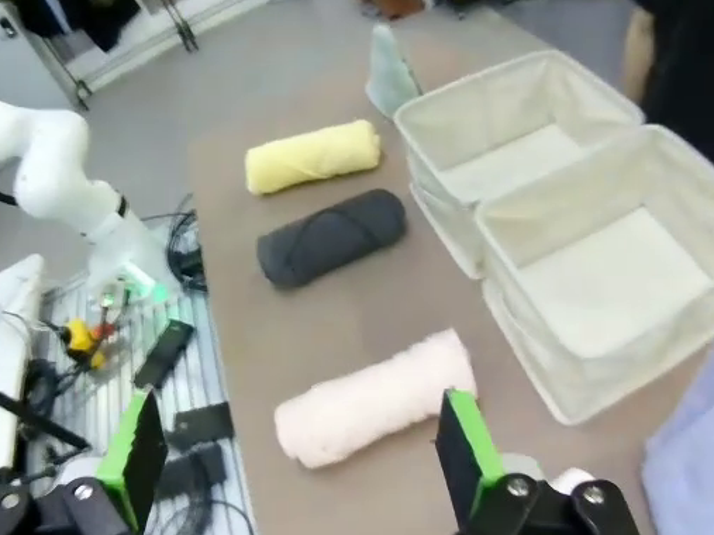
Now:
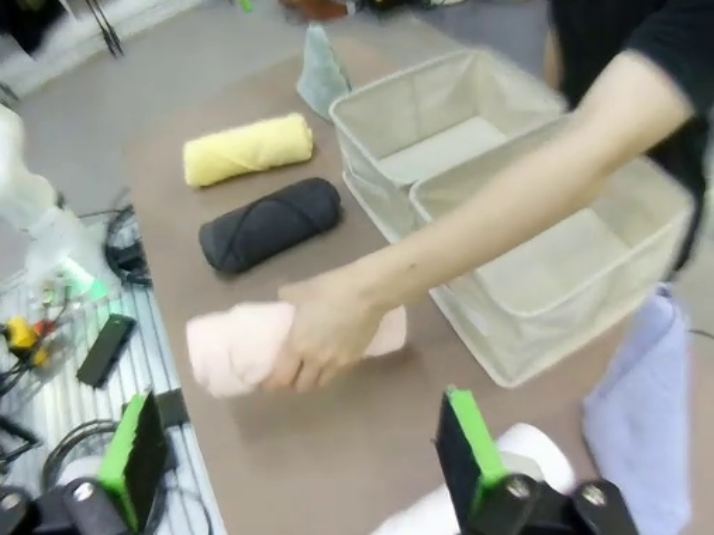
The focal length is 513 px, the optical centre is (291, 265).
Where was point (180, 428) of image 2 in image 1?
[231, 442]
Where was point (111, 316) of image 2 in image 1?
[171, 321]
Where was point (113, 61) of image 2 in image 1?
[187, 56]
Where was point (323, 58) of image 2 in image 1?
[390, 60]
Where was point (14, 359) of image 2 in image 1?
[71, 361]
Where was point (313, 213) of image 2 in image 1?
[375, 227]
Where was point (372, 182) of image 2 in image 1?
[437, 197]
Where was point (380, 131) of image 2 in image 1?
[449, 139]
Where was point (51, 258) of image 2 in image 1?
[112, 261]
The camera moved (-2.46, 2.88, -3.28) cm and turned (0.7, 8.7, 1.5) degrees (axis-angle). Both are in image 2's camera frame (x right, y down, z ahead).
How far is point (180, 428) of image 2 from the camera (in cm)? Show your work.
Match in image 1: (231, 442)
Lens distortion: too large to triangulate
Estimated depth ~ 77.4 cm
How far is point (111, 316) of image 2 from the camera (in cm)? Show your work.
Match in image 1: (171, 321)
Lens distortion: too large to triangulate
Estimated depth ~ 95.1 cm
